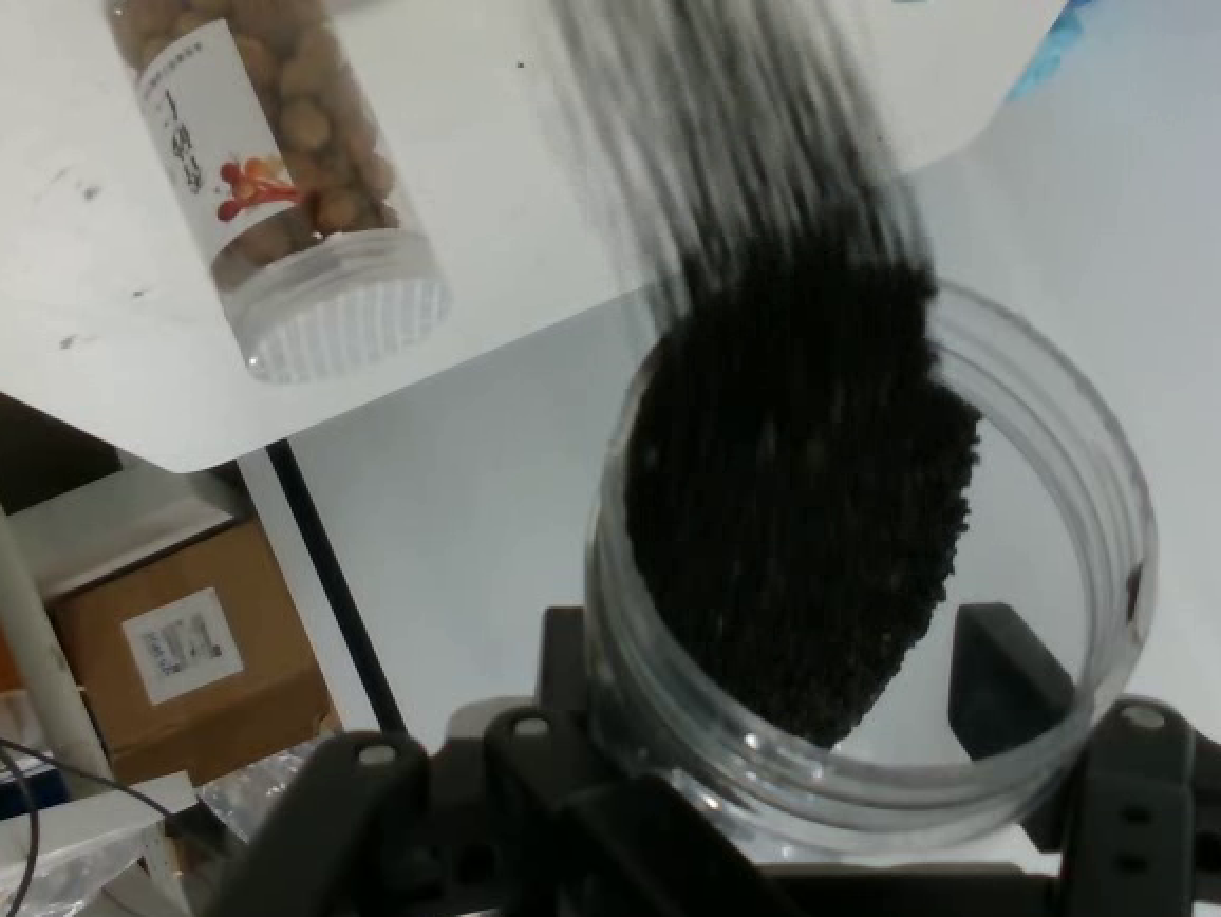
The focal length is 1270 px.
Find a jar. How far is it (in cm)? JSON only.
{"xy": [313, 244], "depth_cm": 35.2}
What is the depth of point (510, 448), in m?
1.167
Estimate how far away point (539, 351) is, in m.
1.151
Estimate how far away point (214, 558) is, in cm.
135.8
